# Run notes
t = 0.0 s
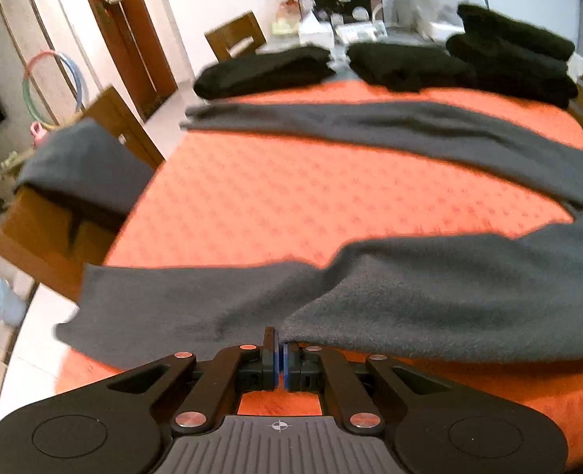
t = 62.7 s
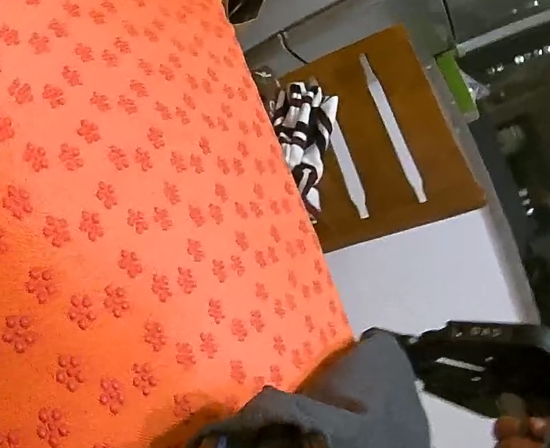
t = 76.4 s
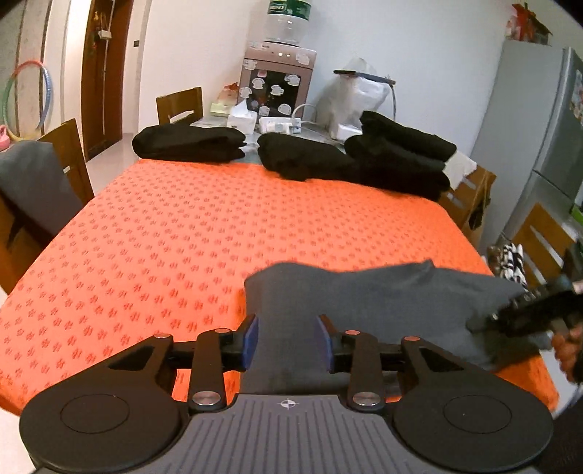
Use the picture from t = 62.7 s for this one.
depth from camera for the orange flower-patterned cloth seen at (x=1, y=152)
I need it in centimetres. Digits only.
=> 15.5
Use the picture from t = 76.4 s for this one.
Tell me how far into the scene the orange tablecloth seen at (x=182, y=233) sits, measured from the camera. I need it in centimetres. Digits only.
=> 37.1
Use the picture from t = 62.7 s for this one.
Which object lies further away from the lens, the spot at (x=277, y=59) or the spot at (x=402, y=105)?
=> spot at (x=277, y=59)
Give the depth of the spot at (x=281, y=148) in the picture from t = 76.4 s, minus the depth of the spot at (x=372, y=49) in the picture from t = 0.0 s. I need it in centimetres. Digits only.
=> 11.7
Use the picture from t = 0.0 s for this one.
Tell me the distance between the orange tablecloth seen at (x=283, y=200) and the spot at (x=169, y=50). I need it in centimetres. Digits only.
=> 391.4
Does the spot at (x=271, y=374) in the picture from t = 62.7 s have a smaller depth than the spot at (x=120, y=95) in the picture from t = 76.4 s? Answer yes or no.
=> Yes
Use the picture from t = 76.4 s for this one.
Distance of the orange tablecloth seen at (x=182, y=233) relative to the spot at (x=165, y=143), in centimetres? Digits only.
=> 34.9
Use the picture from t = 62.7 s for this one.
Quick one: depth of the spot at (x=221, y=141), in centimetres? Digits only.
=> 30.6
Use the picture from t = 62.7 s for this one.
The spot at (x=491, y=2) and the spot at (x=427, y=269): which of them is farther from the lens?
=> spot at (x=427, y=269)
